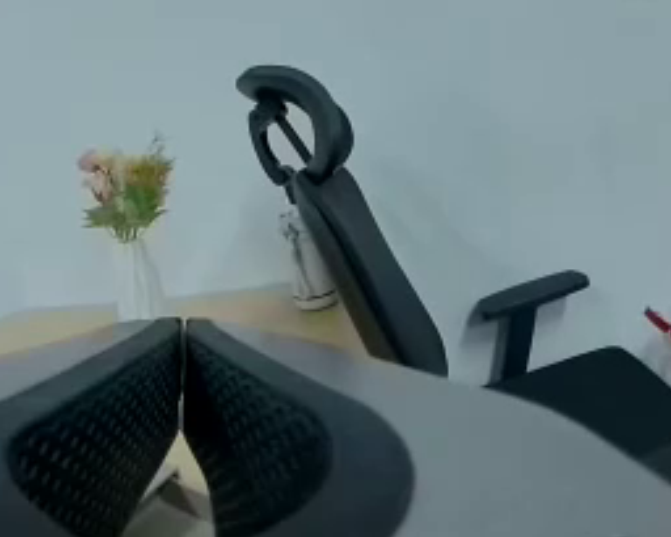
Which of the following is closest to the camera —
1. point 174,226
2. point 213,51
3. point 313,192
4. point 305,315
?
point 313,192

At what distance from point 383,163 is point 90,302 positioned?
2.804 ft

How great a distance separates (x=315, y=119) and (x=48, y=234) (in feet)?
3.112

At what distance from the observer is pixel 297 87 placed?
408 mm

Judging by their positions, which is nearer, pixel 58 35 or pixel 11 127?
pixel 58 35

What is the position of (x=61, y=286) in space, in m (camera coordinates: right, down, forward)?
(-0.760, 0.100, 0.983)

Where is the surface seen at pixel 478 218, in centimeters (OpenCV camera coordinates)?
(31.4, -9.7, 90.9)

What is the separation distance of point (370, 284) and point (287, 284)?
0.595 meters

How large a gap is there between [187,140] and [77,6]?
0.533 metres

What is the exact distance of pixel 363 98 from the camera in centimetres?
83.9

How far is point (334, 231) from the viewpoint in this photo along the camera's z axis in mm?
347

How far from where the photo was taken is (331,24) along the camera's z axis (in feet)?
2.601

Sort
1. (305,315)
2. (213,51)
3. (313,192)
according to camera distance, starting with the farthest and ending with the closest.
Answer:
(213,51)
(305,315)
(313,192)

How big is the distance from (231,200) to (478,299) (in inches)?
23.75

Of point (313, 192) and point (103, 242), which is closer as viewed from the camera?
point (313, 192)

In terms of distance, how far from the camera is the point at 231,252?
93.9 cm

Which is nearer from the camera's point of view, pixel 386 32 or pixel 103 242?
pixel 386 32

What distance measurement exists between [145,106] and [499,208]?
86.7 centimetres

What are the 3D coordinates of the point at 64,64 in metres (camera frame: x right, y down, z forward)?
(-0.724, -0.532, 0.801)

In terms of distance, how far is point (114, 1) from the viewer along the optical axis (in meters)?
0.756

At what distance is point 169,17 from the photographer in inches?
30.54

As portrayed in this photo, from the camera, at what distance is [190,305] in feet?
2.930

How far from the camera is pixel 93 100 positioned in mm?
834
